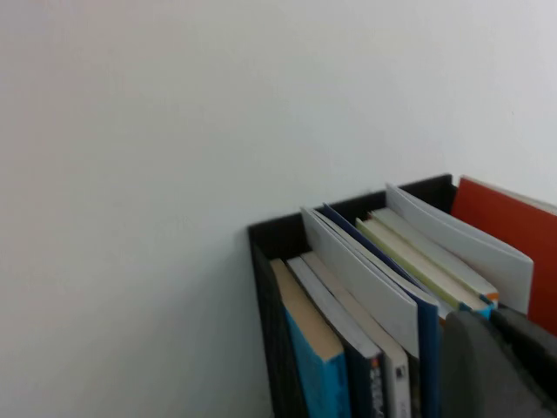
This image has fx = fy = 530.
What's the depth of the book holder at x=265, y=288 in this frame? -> 21.4 inches
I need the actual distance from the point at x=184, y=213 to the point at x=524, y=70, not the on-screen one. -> 16.4 inches
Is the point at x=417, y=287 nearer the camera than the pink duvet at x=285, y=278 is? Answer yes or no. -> not found
